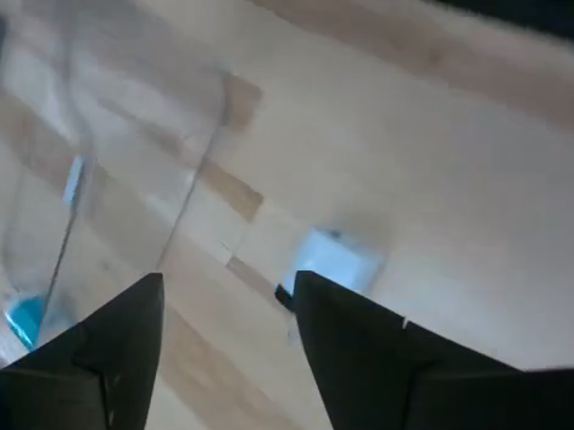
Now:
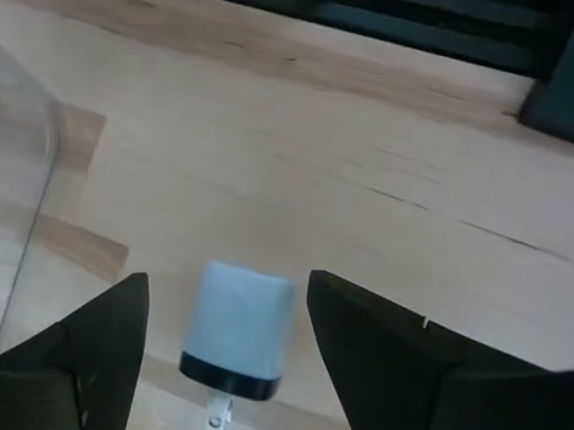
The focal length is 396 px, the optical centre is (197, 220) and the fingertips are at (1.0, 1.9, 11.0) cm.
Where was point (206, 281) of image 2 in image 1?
[306, 245]
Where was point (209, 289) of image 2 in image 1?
[306, 251]
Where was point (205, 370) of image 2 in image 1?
[290, 302]
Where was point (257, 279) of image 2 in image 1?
[343, 253]
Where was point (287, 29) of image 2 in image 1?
[442, 27]
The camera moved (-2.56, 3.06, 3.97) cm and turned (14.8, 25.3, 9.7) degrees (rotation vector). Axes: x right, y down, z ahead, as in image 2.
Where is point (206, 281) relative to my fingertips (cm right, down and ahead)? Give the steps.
Same point in image 1: (306, 245)
Lens distortion: small
Corrected for the turn = (306, 245) rotated by (-14.8, -25.3, -9.7) degrees = (140, 347)
Disparity in x = 140 − 206 = -66 px
Pixels from centre = 140 − 197 = -57 px
Depth = (focal length × move right − pixels from centre × move ahead) ÷ disparity = (396 × (-2.56) − (-57) × 3.97) ÷ (-66) = (-1013.76 − (-226.29)) ÷ (-66) = -787.47 ÷ (-66) = 11.9 cm
Right of the camera = (x − centre x) × depth ÷ focal length = (206 − 197) × 11.9 ÷ 396 = 0.3 cm
Down from the camera = (y − centre y) × depth ÷ focal length = (281 − 220) × 11.9 ÷ 396 = 1.8 cm
Offset = (right, down, depth) − fingertips = (0.3, 1.8, 11.9) − (1.0, 1.9, 11.0) = (-0.7, -0.1, 0.9) cm
Would the fingertips close on that exact spot? maybe
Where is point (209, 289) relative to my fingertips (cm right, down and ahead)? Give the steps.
Same point in image 1: (306, 251)
Lens distortion: small
Corrected for the turn = (306, 251) rotated by (-14.8, -25.3, -9.7) degrees = (142, 353)
Disparity in x = 142 − 209 = -67 px
Pixels from centre = 142 − 197 = -55 px
Depth = (focal length × move right − pixels from centre × move ahead) ÷ disparity = (396 × (-2.56) − (-55) × 3.97) ÷ (-67) = (-1013.76 − (-218.35)) ÷ (-67) = -795.41 ÷ (-67) = 11.9 cm
Right of the camera = (x − centre x) × depth ÷ focal length = (209 − 197) × 11.9 ÷ 396 = 0.4 cm
Down from the camera = (y − centre y) × depth ÷ focal length = (289 − 220) × 11.9 ÷ 396 = 2.1 cm
Offset = (right, down, depth) − fingertips = (0.4, 2.1, 11.9) − (1.0, 1.9, 11.0) = (-0.6, 0.2, 0.9) cm
Would the fingertips close on that exact spot? maybe
